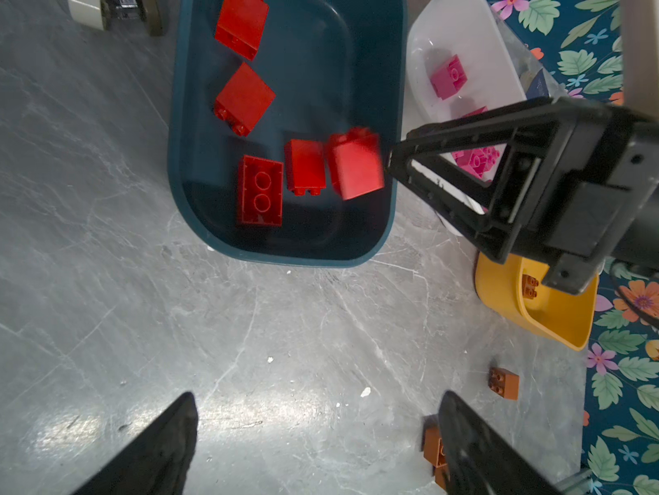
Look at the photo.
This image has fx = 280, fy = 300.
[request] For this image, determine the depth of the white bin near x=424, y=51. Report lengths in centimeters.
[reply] 33.3 centimeters from the camera.
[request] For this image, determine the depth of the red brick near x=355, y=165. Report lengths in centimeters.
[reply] 20.3 centimeters from the camera.
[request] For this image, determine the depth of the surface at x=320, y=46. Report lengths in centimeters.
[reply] 26.1 centimeters from the camera.
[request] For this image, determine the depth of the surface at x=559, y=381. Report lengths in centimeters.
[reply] 52.8 centimeters from the camera.
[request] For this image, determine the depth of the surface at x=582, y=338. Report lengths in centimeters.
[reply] 42.5 centimeters from the camera.
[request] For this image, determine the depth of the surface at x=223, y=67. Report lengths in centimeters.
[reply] 21.7 centimeters from the camera.
